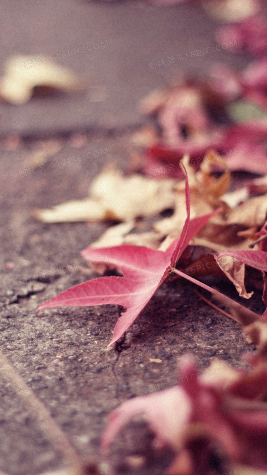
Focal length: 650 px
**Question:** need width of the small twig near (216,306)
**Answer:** 0.002m.

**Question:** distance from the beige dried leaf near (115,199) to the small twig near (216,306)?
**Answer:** 0.109m.

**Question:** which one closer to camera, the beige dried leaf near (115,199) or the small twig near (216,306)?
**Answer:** The small twig.

